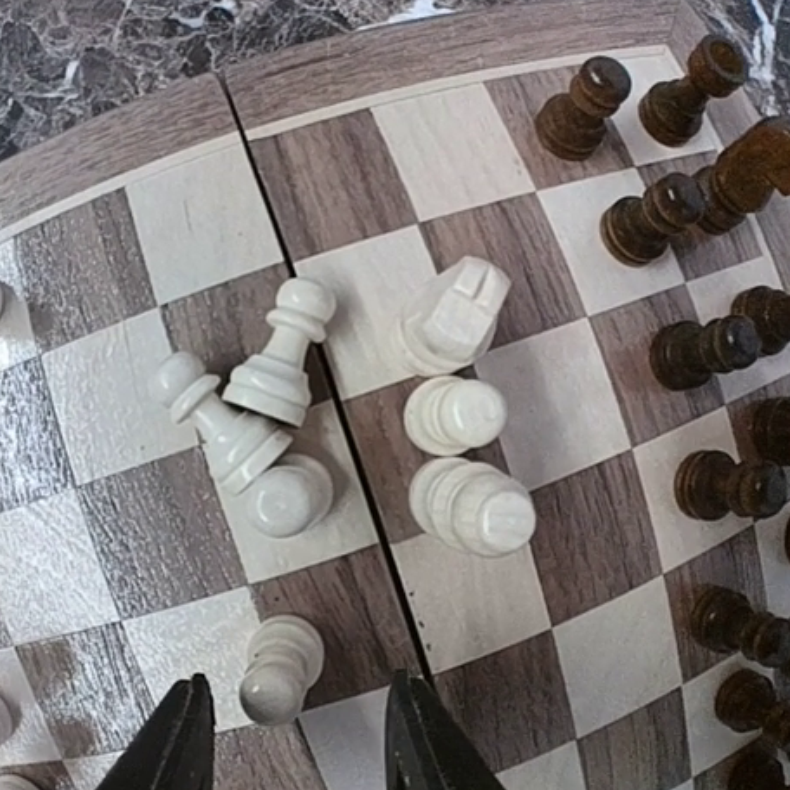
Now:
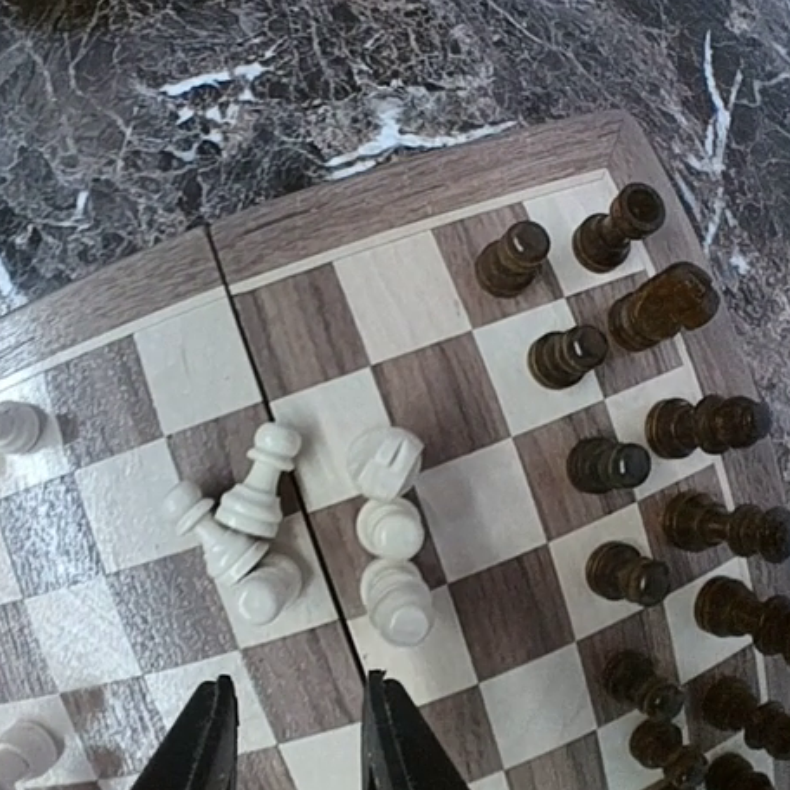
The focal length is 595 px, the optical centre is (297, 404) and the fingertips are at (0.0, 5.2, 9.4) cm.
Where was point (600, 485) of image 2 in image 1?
[696, 373]
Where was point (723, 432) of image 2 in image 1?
out of view
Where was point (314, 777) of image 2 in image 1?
[341, 752]
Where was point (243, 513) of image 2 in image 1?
[261, 388]
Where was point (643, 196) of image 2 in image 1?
[724, 49]
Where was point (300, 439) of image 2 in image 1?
[335, 301]
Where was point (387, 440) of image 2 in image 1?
[469, 266]
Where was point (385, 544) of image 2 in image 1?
[458, 422]
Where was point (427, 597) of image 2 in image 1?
[523, 488]
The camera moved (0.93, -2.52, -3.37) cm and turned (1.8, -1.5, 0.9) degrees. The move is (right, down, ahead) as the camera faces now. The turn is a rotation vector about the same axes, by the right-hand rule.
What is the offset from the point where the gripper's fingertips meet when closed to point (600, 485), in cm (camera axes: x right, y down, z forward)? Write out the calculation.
In image 1: (696, 373)
Lens distortion: too large to triangulate
Estimated depth ≈ 13.8 cm
Right of the camera ≈ 7.8 cm
Down from the camera ≈ 2.1 cm
Offset = (right, down, depth) − fingertips = (7.8, 2.1, 13.8) − (0.0, 5.2, 9.4) = (7.8, -3.1, 4.4) cm
Between the fingers? no
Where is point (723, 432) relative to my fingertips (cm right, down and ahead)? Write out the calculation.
In image 1: out of view, so can't triangulate
Estimated depth ≈ 11.4 cm
Right of the camera ≈ 9.9 cm
Down from the camera ≈ 0.6 cm
Offset = (right, down, depth) − fingertips = (9.9, 0.6, 11.4) − (0.0, 5.2, 9.4) = (9.9, -4.6, 2.0) cm
Between the fingers? no
